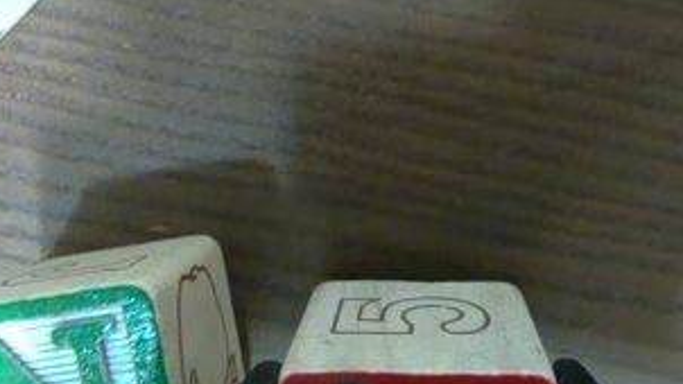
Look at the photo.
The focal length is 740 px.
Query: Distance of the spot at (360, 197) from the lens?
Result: 11.4 centimeters
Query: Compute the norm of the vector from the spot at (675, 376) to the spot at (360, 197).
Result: 5.7 centimeters
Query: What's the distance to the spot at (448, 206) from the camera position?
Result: 11.3 centimeters
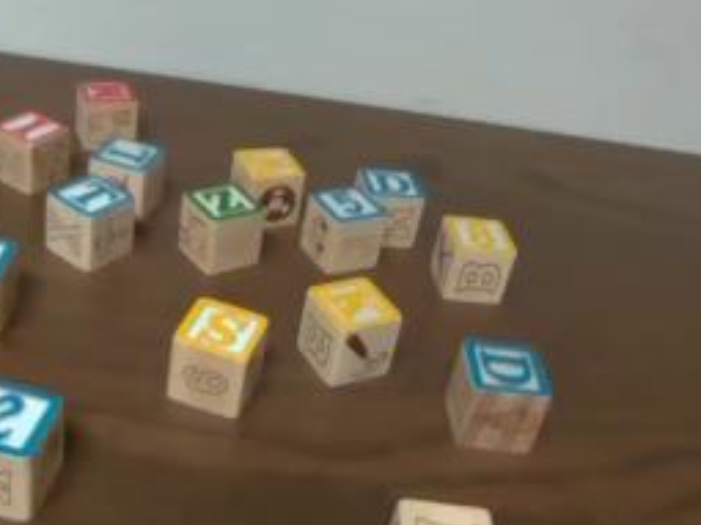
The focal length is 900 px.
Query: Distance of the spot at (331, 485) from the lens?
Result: 32.8 centimeters
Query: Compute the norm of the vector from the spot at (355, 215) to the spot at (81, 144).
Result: 17.4 centimeters
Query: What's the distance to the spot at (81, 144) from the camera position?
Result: 49.6 centimeters
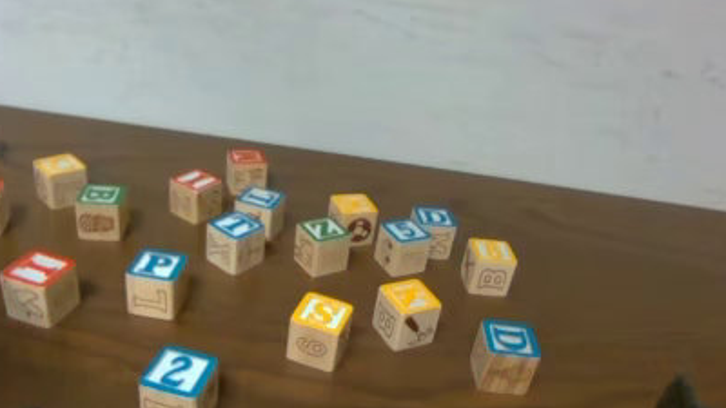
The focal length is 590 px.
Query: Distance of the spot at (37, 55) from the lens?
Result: 58.7 centimeters
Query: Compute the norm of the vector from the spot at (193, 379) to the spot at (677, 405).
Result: 23.3 centimeters
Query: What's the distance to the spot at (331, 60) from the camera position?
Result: 58.6 centimeters
